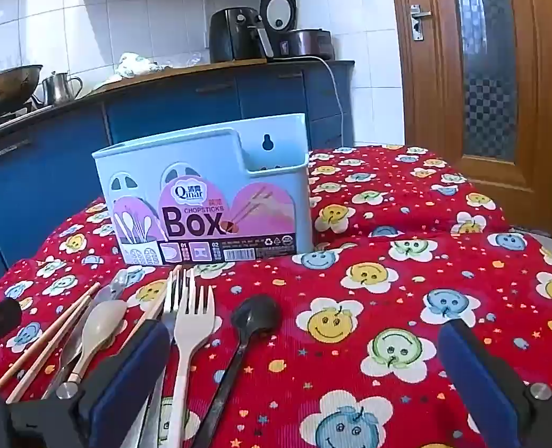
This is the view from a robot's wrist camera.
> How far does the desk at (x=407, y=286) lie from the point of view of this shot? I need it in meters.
approx. 0.198 m
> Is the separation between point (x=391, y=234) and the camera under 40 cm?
yes
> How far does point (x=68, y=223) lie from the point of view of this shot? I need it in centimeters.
approx. 41.5 cm
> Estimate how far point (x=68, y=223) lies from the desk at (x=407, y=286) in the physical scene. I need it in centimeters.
approx. 45.4 cm
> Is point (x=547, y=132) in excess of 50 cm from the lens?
yes
